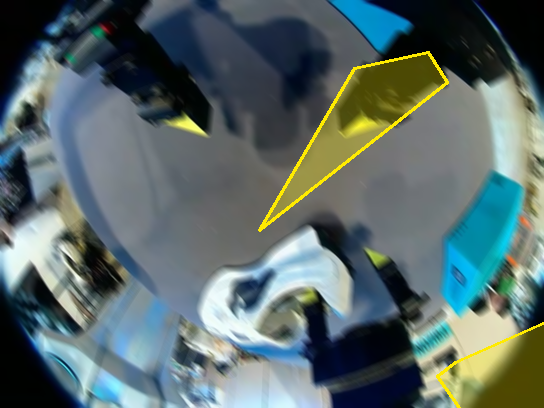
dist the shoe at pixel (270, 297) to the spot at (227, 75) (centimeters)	27.1
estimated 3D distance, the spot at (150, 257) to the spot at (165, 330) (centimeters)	50.8
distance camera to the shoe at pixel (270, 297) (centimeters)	18.9
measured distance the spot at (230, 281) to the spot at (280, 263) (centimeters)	9.1
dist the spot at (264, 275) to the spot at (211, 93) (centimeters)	24.5
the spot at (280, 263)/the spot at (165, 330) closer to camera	spot at (280, 263)
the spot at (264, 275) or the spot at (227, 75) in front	spot at (227, 75)
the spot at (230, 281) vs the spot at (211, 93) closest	spot at (211, 93)
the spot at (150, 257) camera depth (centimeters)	27.9
